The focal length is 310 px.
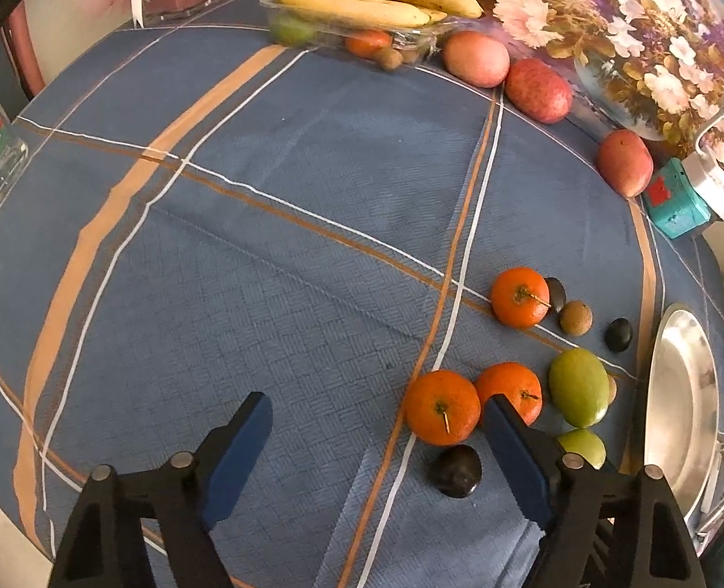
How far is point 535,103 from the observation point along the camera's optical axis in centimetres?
24.8

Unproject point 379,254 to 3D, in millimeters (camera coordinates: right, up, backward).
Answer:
(10, 23, -180)

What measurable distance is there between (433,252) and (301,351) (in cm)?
9.8

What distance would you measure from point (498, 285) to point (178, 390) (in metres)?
0.185

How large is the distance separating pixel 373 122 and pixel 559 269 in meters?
0.181

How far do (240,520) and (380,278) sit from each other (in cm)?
15.2

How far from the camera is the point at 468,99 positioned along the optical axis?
252 mm

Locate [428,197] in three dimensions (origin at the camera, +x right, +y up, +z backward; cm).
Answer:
(4.5, 6.5, -20.1)

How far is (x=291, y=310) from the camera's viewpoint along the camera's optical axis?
6.31 inches

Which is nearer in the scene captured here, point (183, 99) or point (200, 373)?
point (200, 373)

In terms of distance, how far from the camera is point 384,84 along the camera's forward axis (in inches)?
9.39

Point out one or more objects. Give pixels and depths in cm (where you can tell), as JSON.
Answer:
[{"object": "dark plum", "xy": [455, 470], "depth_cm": 13.0}, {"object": "blue checked tablecloth", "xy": [267, 256], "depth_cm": 16.8}, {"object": "clear tray", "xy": [327, 29]}]

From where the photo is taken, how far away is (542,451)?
7.0 centimetres

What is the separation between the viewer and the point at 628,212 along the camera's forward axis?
25.1cm

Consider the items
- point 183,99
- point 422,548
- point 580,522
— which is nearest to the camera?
point 580,522

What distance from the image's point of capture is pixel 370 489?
0.135m

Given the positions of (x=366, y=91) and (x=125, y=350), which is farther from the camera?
(x=366, y=91)

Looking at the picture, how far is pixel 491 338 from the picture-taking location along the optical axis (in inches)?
6.89
